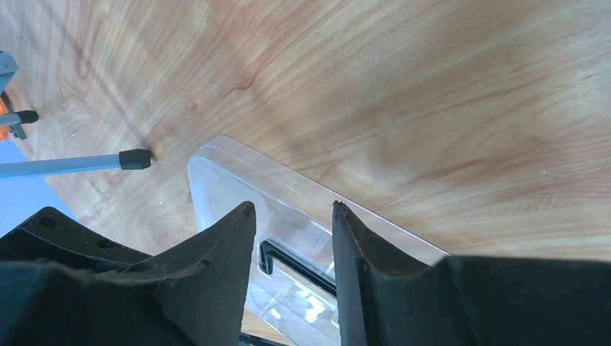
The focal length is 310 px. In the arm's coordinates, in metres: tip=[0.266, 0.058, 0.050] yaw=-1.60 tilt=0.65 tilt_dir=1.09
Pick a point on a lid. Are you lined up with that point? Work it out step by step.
Lid: pixel (234, 176)
Going straight down, the gripper lands at: (329, 171)
Error right in the image ≈ -0.076 m
Error up in the image ≈ -0.032 m
Image right, in the arm's axes = (cos(yaw), sin(yaw)) = (cos(-1.60), sin(-1.60)) = (-0.029, -1.000)
Image up, in the arm's axes = (-sin(yaw), cos(yaw)) = (1.000, -0.029)
Move = error right × image right + error up × image up = -0.076 × (-0.029, -1.000) + (-0.032) × (1.000, -0.029) = (-0.030, 0.077) m
New position = tip + move = (0.266, 0.058) + (-0.030, 0.077) = (0.236, 0.135) m
Distance to move = √((-0.030)² + 0.077²) = 0.083 m
Lined up (within 0.02 m)? 0.083 ≥ 0.02, so no
